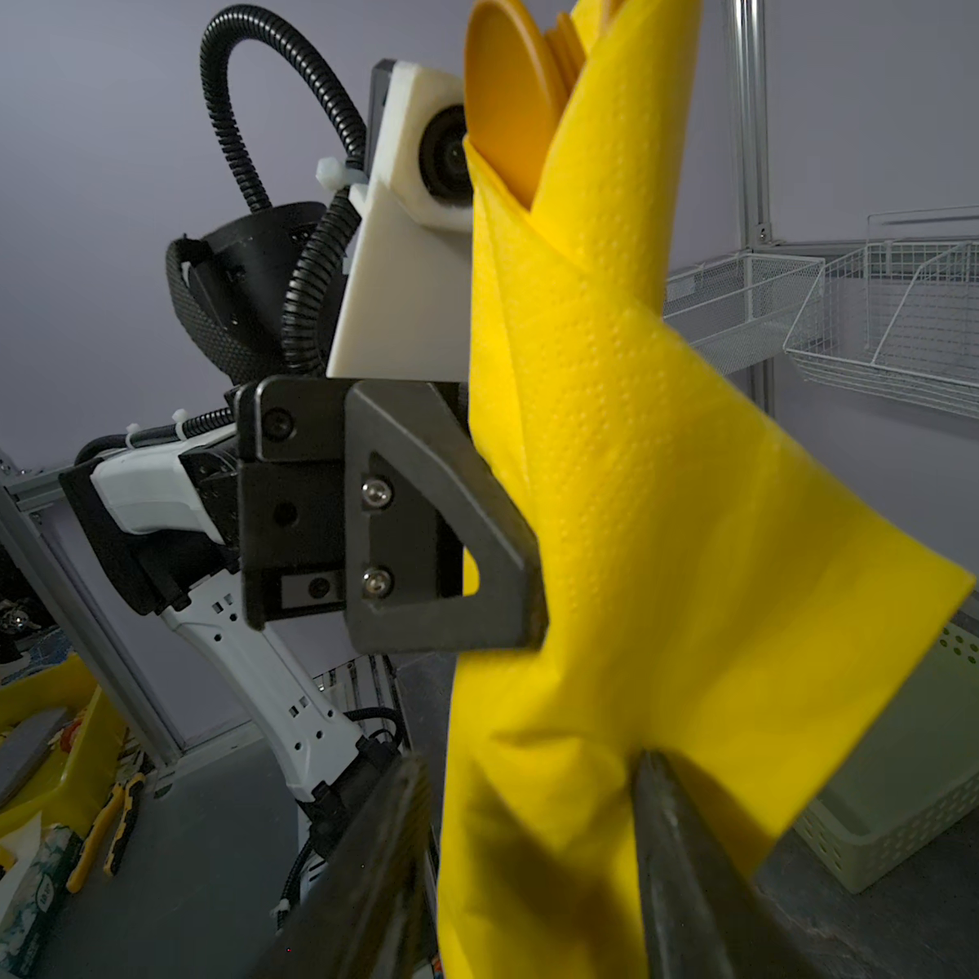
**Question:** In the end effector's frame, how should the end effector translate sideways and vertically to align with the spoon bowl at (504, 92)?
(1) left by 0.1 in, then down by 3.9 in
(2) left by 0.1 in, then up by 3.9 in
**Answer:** 2

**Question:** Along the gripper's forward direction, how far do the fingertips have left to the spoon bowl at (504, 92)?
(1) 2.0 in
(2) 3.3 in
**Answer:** 1

